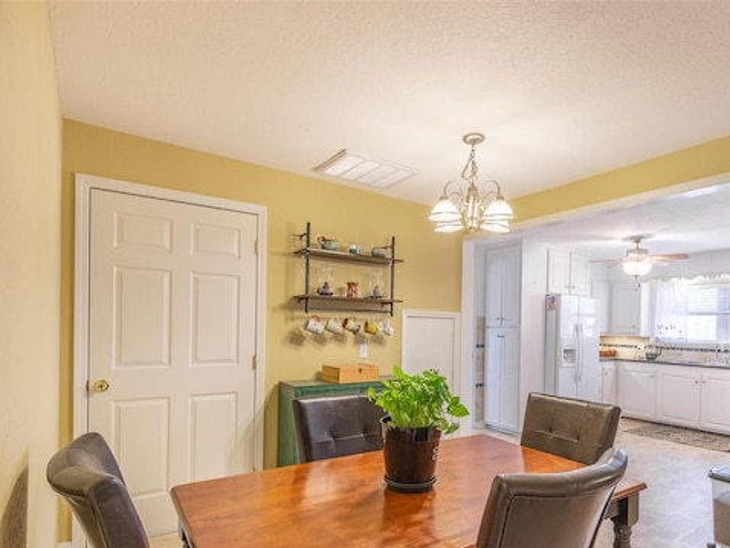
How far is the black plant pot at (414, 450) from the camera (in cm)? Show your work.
Endpoints: (411, 427), (411, 491)
Real size ≈ 20.8 cm
Size in pixels = 491 - 427 = 64 px
Focal length ≈ 470 px
Depth = focal length · real size / size in pixels = 470 · 20.8 / 64 = 152.8 cm
